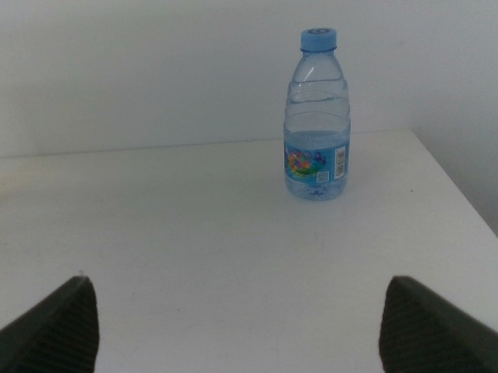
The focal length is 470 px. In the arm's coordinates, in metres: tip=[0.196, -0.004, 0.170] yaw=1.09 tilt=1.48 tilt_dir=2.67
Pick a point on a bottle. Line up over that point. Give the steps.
Bottle: at (316, 122)
Going straight down, the gripper lands: below the image
Gap right in the image: about 0.087 m
Gap up in the image: about 0.342 m
Image right, in the arm's axes = (cos(yaw), sin(yaw)) = (cos(1.09), sin(1.09)) = (0.462, 0.887)
Image up, in the arm's axes = (-sin(yaw), cos(yaw)) = (-0.887, 0.462)
Move = gap right * image right + gap up * image up = 0.087 * (0.462, 0.887) + 0.342 * (-0.887, 0.462) = (-0.263, 0.235) m
New position = tip + move = (0.196, -0.004) + (-0.263, 0.235) = (-0.067, 0.231) m
Length of the move = sqrt((-0.263)^2 + 0.235^2) = 0.353 m
Lined up before moving (within 0.02 m)? 0.353 >= 0.02, so no
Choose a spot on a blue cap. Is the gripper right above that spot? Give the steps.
Blue cap: at (316, 37)
Going straight down, the gripper lands: below the image
Gap right in the image: about 0.088 m
Gap up in the image: about 0.352 m
Image right, in the arm's axes = (cos(yaw), sin(yaw)) = (cos(1.09), sin(1.09)) = (0.462, 0.887)
Image up, in the arm's axes = (-sin(yaw), cos(yaw)) = (-0.887, 0.462)
Move = gap right * image right + gap up * image up = 0.088 * (0.462, 0.887) + 0.352 * (-0.887, 0.462) = (-0.272, 0.241) m
New position = tip + move = (0.196, -0.004) + (-0.272, 0.241) = (-0.076, 0.237) m
Length of the move = sqrt((-0.272)^2 + 0.241^2) = 0.363 m
Lined up (within 0.02 m)? 0.363 >= 0.02, so no
